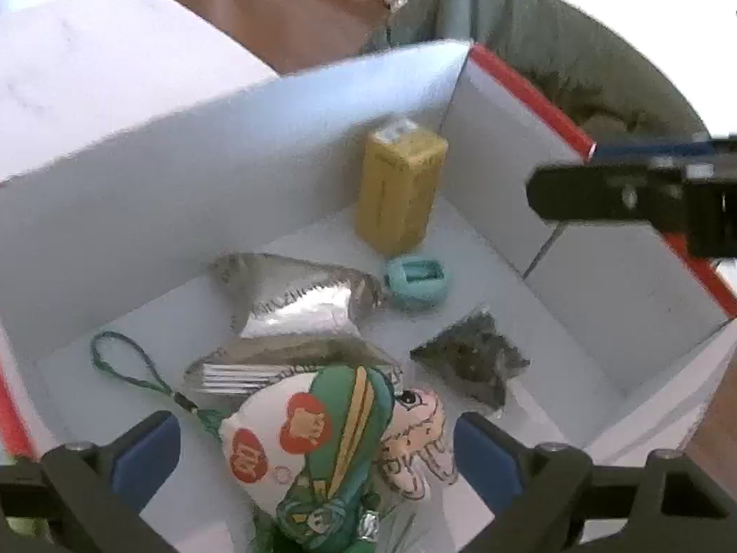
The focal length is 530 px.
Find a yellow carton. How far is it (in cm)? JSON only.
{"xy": [403, 155], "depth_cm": 25.5}
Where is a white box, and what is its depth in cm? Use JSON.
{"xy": [106, 238], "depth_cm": 21.5}
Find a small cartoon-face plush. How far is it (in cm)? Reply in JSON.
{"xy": [415, 445], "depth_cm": 22.2}
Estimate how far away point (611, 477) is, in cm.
8.4
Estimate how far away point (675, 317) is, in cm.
23.1
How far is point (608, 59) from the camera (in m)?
0.51
